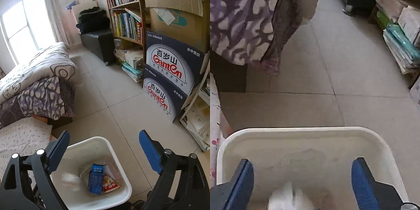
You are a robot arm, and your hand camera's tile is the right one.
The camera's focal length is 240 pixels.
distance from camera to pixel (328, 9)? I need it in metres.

1.170 m.

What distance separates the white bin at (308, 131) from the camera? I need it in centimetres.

29.8 cm.

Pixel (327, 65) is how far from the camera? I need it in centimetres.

83.7 cm.

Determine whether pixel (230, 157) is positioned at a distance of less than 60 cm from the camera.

Yes.

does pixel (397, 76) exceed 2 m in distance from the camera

No.

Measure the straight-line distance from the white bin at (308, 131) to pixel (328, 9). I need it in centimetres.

102.7 cm.

